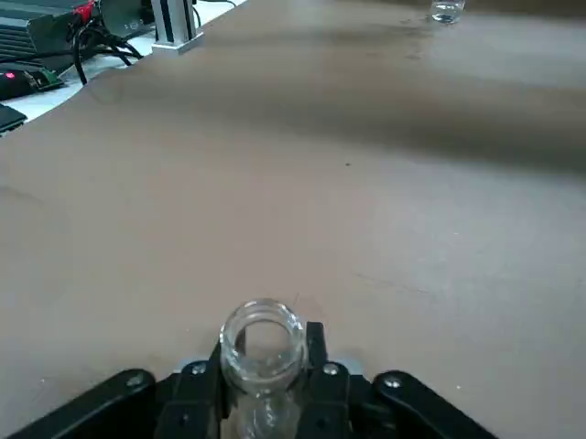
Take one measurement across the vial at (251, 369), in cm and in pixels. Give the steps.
Real size ≈ 2.7 cm
Opposite edges: (222, 369), (305, 369)
Apparent size = 305 - 222 = 83 px
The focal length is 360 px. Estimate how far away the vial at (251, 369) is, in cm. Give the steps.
Distance = focal length × real size / apparent size = 360 × 2.7 / 83 = 11.7 cm
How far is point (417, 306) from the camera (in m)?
0.194
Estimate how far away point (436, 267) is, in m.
0.215
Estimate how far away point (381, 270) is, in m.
0.212
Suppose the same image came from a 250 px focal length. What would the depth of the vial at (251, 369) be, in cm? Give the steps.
Distance = focal length × real size / apparent size = 250 × 2.7 / 83 = 8.1 cm
